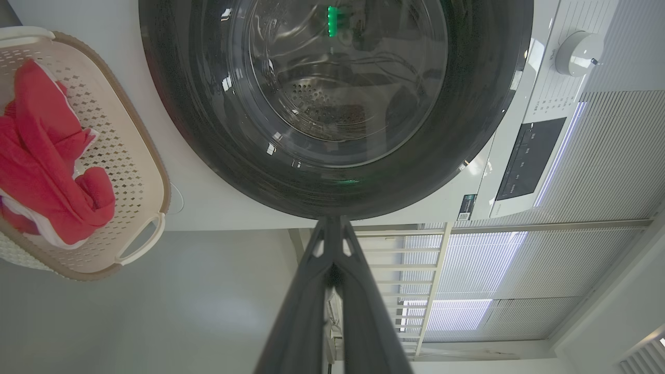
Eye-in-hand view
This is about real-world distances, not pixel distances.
Between the spot at pixel (x=90, y=261) and the spot at pixel (x=130, y=67), how far is it?
Answer: 11.3 in
Between the spot at pixel (x=238, y=125) and the spot at pixel (x=291, y=192), how far is it?
Answer: 5.4 in
Between the spot at pixel (x=387, y=202) and the spot at pixel (x=440, y=55), how far is it?
Answer: 9.1 in
How far is the spot at pixel (x=440, y=55) from where the picture was taken?
Answer: 13.4 in
What is the depth value of the spot at pixel (x=387, y=202)?
Answer: 17.5 in
